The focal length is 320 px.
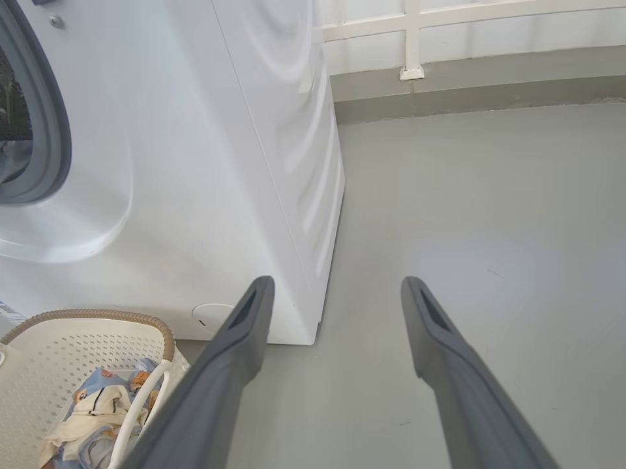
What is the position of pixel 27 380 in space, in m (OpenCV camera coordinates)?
(-0.388, 0.198, 0.438)

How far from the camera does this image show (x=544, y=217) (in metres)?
0.548

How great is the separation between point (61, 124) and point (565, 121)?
38.26 inches

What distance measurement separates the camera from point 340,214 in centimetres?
66.6

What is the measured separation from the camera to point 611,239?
1.598ft

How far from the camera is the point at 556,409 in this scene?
345mm

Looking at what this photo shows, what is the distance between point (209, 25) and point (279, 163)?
0.446 ft

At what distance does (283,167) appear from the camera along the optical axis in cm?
33.3

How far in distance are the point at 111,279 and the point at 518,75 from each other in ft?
3.383

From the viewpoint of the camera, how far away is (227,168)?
0.798ft

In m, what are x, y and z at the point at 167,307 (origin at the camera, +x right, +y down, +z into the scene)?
(-0.189, 0.094, 0.426)

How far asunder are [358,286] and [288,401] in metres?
0.199

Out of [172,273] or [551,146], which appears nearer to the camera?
[172,273]

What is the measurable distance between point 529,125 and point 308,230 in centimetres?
69.8

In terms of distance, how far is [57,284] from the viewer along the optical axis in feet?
1.415

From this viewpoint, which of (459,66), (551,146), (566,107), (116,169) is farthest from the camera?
(459,66)

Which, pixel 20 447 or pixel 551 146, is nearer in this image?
pixel 20 447

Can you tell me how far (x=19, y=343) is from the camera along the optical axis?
0.431 meters

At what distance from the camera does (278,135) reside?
0.318 meters

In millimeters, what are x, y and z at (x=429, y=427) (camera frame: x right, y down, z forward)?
(132, 220, 362)

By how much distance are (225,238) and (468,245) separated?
0.418 metres

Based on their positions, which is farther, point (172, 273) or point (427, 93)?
point (427, 93)

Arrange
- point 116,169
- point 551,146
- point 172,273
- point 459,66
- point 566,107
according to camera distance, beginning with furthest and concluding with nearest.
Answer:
point 459,66
point 566,107
point 551,146
point 172,273
point 116,169
